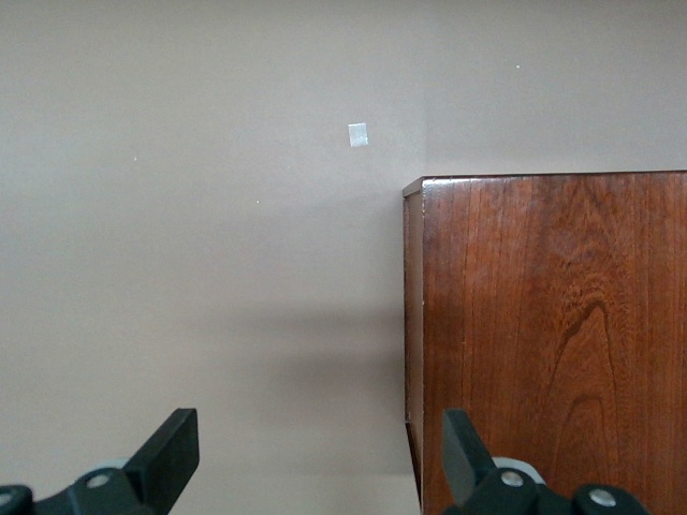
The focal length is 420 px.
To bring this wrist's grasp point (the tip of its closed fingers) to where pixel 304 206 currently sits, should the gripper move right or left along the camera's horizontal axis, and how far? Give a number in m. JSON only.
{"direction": "left", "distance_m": 0.048}

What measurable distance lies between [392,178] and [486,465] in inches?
19.10

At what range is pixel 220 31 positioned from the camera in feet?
1.812

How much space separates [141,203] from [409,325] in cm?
40.8

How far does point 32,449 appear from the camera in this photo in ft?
2.083

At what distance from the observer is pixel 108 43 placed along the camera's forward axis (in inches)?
22.02

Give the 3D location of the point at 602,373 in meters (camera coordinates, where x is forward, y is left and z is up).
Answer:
(0.378, -0.234, -0.102)

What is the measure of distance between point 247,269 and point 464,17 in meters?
0.446

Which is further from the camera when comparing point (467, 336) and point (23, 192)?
point (23, 192)

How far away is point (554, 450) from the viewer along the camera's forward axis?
0.388 m

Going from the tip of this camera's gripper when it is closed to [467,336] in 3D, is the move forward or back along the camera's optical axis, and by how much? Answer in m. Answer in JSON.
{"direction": "forward", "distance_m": 0.213}

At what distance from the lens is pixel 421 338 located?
39.2cm

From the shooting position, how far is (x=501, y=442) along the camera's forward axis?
1.274 feet

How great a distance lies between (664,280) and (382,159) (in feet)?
1.130

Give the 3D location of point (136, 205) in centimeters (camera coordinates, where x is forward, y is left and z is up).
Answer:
(58.5, 29.7, 8.0)

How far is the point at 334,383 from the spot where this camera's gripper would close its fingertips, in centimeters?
45.5

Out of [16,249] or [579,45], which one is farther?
[16,249]

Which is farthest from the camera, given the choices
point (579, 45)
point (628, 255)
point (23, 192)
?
point (23, 192)

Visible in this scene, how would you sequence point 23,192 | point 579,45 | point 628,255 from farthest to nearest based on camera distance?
1. point 23,192
2. point 579,45
3. point 628,255

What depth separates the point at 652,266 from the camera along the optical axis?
365 millimetres

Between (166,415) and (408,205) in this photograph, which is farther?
(166,415)

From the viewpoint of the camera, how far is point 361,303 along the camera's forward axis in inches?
23.20

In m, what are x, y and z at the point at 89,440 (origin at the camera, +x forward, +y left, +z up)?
(0.630, 0.393, -0.273)

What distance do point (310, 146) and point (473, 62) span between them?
0.242 meters

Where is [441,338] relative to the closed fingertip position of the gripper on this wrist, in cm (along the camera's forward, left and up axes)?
(21.4, -9.7, -0.7)

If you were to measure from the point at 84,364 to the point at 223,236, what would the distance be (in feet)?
0.954

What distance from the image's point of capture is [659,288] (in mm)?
367
